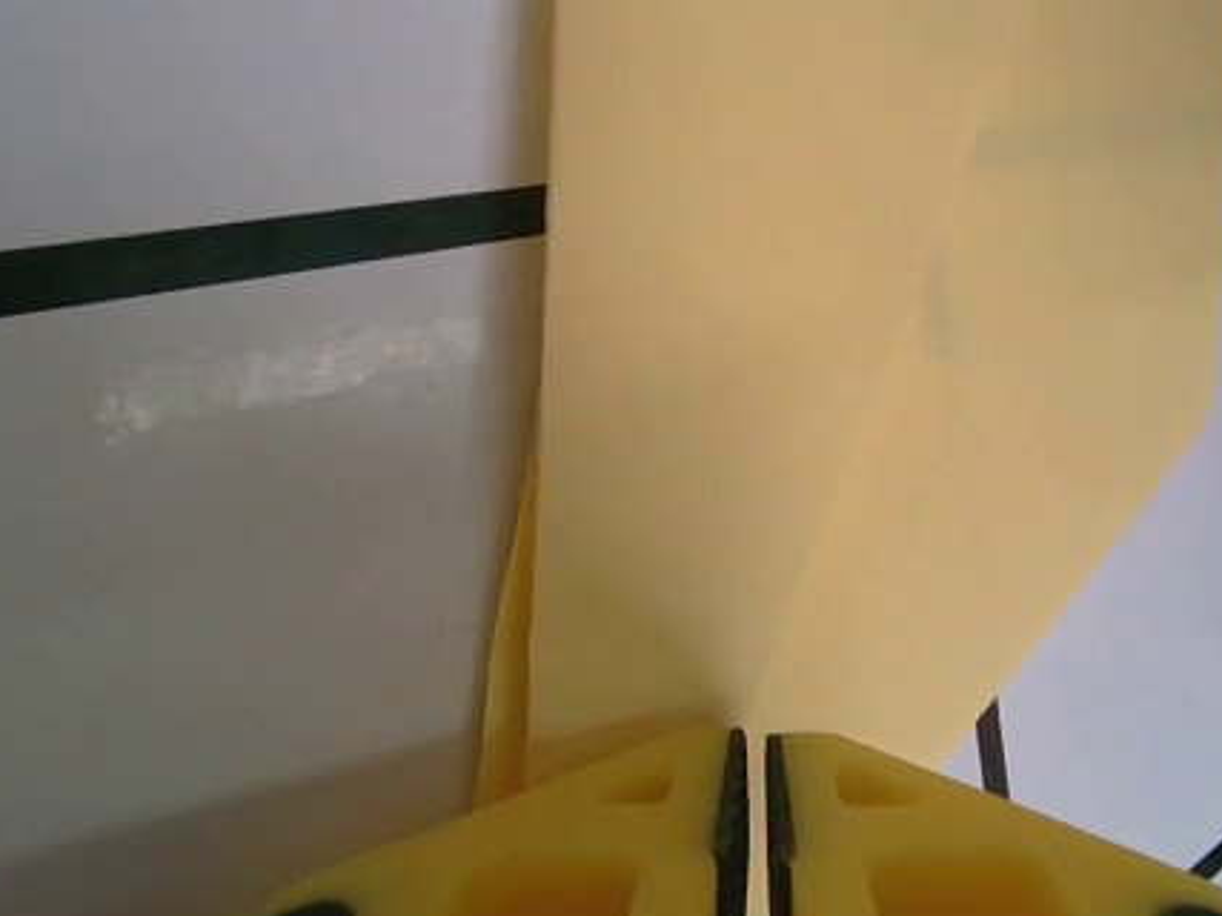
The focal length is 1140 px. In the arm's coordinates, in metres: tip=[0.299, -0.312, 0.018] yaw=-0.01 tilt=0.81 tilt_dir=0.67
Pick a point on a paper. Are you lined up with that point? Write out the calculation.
Paper: pixel (897, 32)
Spot straight below the gripper: (688, 753)
Error right in the image ~ 0.024 m
Error up in the image ~ 0.069 m
Image right, in the arm's axes = (cos(yaw), sin(yaw)) = (cos(-0.01), sin(-0.01)) = (1.000, -0.010)
Image up, in the arm's axes = (-sin(yaw), cos(yaw)) = (0.010, 1.000)
Move = error right * image right + error up * image up = 0.024 * (1.000, -0.010) + 0.069 * (0.010, 1.000) = (0.025, 0.069) m
Goal = tip + move = (0.299, -0.312) + (0.025, 0.069) = (0.324, -0.243) m
Distance to move = sqrt(0.025**2 + 0.069**2) = 0.073 m
Lined up (within 0.02 m)? 0.073 >= 0.02, so no
